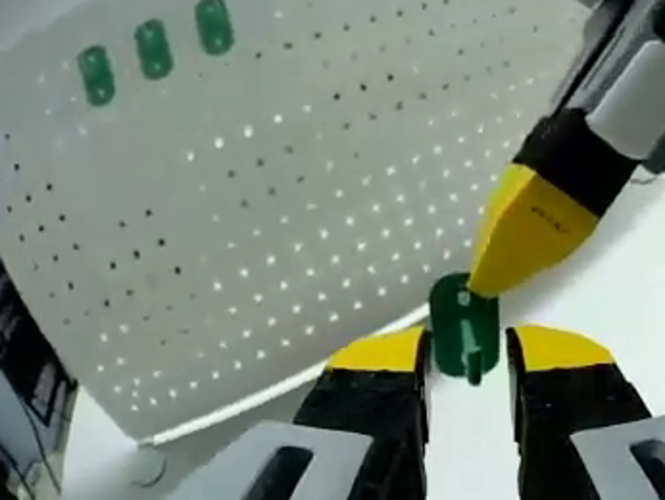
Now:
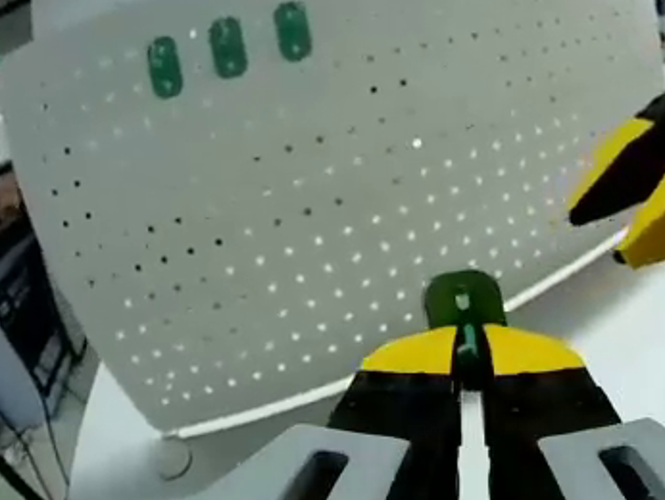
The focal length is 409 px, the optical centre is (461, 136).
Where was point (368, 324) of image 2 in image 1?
[317, 314]
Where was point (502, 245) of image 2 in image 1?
[448, 224]
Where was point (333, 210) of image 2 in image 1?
[270, 201]
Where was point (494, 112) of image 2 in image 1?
[426, 89]
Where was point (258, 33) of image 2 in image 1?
[181, 31]
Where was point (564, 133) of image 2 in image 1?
[503, 103]
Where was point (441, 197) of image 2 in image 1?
[377, 178]
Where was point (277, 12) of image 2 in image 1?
[198, 8]
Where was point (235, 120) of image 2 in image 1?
[166, 119]
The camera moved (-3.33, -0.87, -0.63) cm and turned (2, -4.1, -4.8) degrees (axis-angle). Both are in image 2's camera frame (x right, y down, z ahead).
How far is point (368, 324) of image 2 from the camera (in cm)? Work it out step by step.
In image 1: (317, 314)
Lens distortion: too large to triangulate
Depth ≈ 33.3 cm
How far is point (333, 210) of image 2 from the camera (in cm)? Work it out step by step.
In image 1: (270, 201)
Lens distortion: too large to triangulate
Depth ≈ 31.0 cm
